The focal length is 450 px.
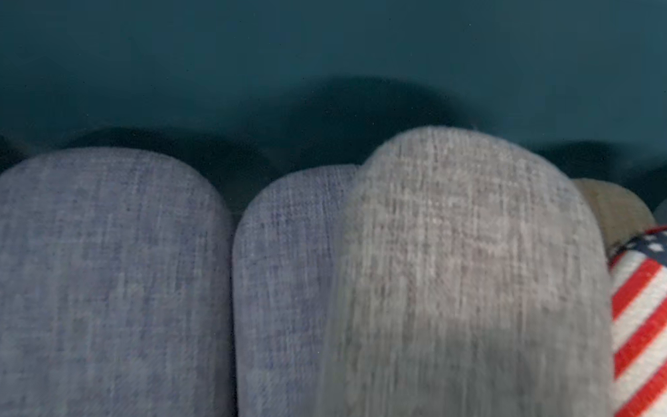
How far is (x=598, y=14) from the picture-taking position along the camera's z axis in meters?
0.09

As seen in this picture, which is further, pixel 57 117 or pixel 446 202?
pixel 57 117

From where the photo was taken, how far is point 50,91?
0.13m

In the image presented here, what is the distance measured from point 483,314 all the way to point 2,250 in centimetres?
10.4

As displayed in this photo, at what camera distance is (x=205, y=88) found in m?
0.12

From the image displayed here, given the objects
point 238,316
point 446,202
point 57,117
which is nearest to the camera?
point 446,202

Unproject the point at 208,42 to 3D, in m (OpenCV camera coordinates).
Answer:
(-0.025, -0.032, 0.110)

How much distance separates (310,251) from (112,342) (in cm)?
4.5

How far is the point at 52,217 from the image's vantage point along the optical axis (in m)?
0.11

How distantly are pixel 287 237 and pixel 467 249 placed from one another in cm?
4.8

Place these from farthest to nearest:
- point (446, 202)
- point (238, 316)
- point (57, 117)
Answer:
point (57, 117), point (238, 316), point (446, 202)

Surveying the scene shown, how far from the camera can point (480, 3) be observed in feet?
0.30

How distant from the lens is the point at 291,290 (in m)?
0.11

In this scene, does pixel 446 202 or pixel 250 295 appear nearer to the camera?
pixel 446 202

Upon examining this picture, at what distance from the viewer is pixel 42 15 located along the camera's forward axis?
109 millimetres

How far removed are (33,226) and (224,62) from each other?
54mm

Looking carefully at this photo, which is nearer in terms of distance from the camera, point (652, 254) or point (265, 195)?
point (652, 254)

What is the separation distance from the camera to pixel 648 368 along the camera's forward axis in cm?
7.8

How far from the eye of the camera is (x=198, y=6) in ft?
0.34

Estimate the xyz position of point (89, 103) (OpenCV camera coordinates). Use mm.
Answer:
(-59, -23, 131)

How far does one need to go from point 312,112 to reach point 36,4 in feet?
0.18

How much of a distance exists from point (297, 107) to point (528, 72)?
0.189 ft

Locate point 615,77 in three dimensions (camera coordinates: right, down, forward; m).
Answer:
(0.067, -0.029, 0.102)
